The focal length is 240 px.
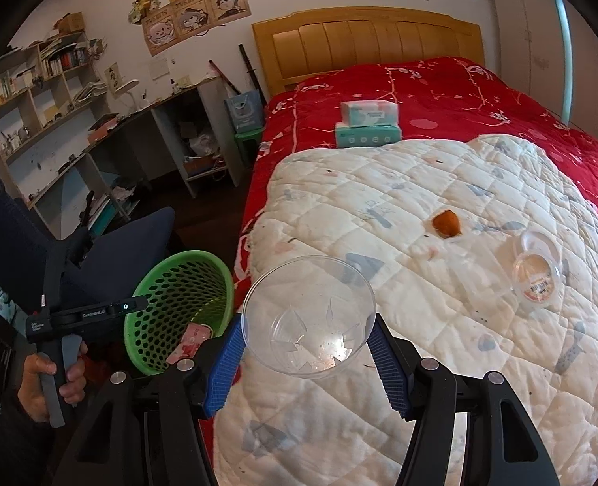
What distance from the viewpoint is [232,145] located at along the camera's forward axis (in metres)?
1.564

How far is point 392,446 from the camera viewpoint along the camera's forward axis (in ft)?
0.405

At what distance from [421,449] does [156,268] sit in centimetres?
54.9

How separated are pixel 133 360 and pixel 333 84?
4.716 ft

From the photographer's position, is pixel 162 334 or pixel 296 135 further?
pixel 296 135

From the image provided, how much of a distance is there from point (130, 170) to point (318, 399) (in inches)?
99.66

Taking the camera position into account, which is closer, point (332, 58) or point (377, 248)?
point (377, 248)

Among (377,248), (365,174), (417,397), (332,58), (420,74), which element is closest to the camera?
(417,397)

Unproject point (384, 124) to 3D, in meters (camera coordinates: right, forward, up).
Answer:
(0.195, 0.494, 0.278)

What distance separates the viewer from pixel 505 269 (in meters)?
0.217

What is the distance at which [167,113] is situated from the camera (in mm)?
1291

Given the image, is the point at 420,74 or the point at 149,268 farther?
the point at 420,74

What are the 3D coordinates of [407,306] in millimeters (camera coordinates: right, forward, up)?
(105, 213, -61)

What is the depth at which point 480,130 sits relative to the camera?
1.735 ft

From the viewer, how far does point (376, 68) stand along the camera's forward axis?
1.118 meters

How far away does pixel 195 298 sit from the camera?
0.563m

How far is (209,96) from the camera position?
124.1cm

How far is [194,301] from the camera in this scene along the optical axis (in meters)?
0.567

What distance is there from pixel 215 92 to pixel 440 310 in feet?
5.618

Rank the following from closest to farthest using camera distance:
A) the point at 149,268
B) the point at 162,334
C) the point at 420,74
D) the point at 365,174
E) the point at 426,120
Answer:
1. the point at 365,174
2. the point at 162,334
3. the point at 149,268
4. the point at 426,120
5. the point at 420,74

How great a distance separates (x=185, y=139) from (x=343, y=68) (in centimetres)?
119.3

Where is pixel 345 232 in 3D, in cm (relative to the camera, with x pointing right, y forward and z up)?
(5.6, 29.2, 1.3)

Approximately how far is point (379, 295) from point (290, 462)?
17.7 centimetres
